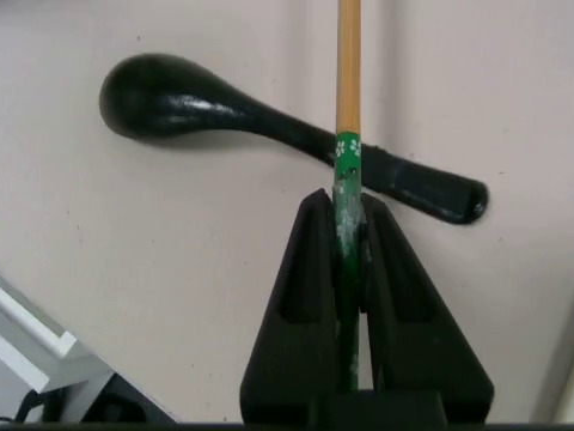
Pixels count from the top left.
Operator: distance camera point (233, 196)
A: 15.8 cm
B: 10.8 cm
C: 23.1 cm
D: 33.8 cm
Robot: A: 15.8 cm
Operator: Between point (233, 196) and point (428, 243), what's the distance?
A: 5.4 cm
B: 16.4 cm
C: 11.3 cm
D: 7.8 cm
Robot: D: 7.8 cm
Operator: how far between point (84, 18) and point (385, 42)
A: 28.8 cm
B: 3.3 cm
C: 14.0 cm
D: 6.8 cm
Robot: C: 14.0 cm
